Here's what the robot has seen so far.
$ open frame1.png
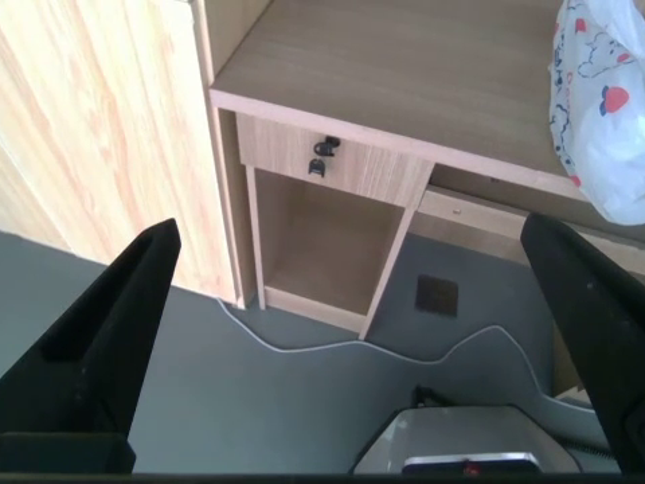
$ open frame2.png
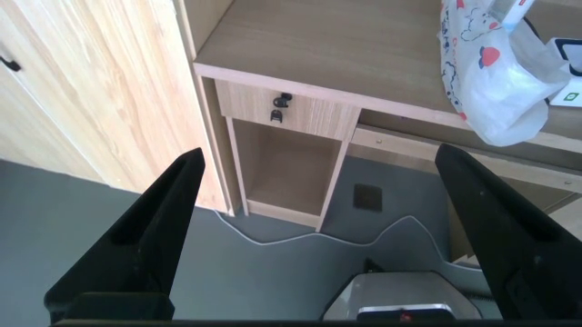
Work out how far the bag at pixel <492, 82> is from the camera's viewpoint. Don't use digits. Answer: Forty centimetres
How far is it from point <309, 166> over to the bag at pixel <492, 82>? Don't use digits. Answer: Seventy-two centimetres
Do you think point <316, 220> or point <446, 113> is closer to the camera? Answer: Point <446, 113>
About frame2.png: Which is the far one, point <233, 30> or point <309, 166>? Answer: Point <309, 166>
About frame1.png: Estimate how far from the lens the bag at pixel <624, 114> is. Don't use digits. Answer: Forty-four centimetres
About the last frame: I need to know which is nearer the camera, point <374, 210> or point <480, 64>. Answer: Point <480, 64>
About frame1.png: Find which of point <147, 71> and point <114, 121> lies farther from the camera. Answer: Point <114, 121>
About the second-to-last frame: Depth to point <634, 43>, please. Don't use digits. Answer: Sixty-two centimetres
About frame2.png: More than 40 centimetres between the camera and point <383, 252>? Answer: Yes
